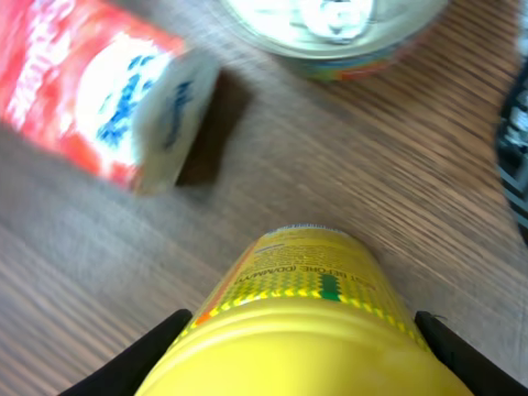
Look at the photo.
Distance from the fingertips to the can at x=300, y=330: 0.041 meters.
